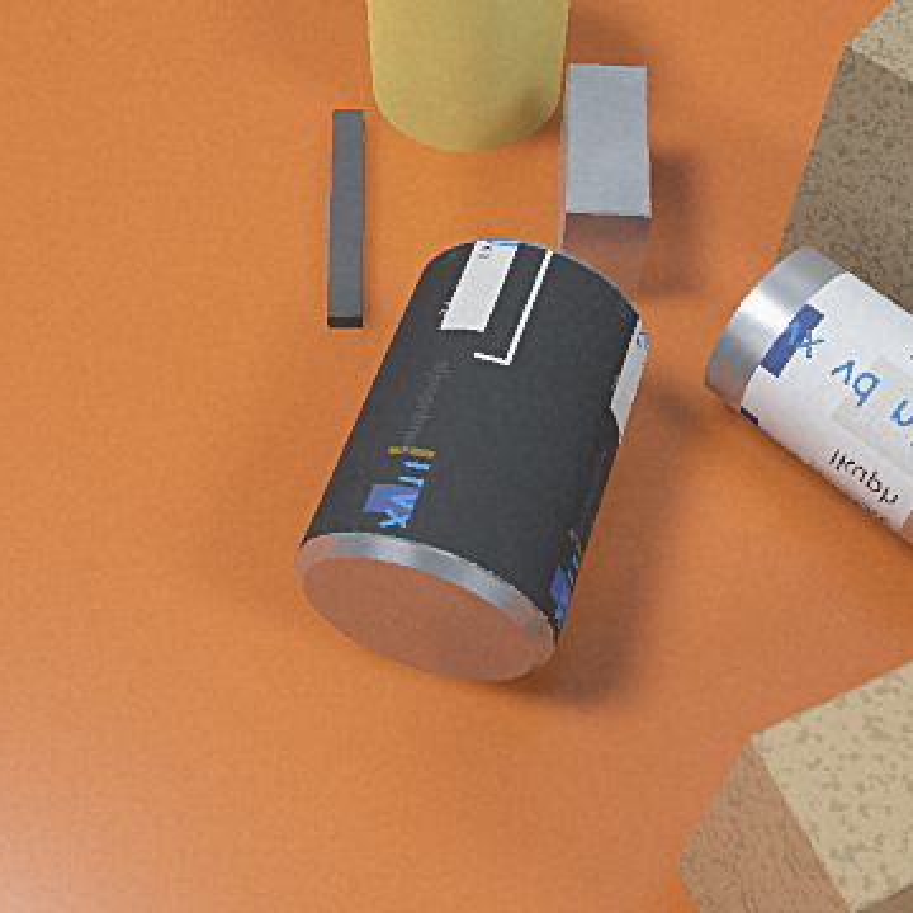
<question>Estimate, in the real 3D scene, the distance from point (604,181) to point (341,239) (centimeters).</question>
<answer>10</answer>
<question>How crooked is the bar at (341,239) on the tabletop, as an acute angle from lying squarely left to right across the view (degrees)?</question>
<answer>88</answer>
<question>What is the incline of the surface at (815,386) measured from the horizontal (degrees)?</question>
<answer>51</answer>
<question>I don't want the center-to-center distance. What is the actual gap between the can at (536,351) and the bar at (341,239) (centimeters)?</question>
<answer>3</answer>
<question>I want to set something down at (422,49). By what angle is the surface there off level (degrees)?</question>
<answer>90</answer>
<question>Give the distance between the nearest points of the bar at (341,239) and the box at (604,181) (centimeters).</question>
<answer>7</answer>
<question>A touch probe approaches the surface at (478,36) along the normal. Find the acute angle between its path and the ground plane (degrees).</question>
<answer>0</answer>
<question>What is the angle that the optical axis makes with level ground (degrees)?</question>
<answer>59</answer>
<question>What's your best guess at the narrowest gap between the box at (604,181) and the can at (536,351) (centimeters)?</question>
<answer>4</answer>
